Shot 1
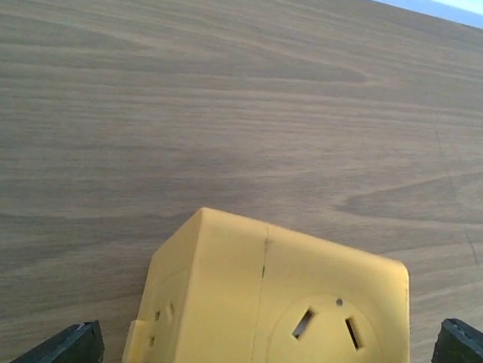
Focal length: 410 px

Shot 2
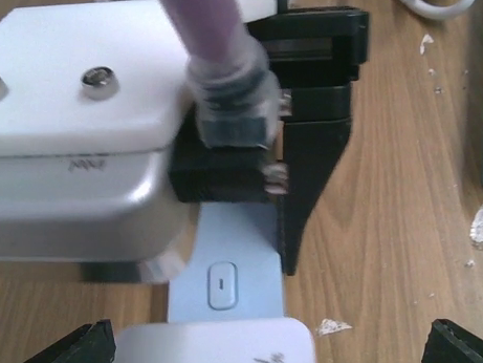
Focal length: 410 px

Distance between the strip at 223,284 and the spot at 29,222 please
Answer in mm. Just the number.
99

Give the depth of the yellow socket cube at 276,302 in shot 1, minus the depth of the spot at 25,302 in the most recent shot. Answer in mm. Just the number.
-105

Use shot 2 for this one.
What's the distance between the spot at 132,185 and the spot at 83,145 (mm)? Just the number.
11

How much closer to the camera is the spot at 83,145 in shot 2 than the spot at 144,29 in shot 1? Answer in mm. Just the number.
110

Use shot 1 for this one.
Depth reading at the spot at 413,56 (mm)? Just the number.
243

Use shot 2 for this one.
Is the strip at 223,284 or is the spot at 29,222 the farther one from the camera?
strip at 223,284

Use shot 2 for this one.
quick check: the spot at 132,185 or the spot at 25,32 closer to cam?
spot at 132,185

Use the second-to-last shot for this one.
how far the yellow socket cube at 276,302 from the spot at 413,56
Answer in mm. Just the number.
208

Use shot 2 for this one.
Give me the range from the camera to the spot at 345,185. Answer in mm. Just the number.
199

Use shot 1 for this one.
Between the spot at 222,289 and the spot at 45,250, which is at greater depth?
spot at 45,250

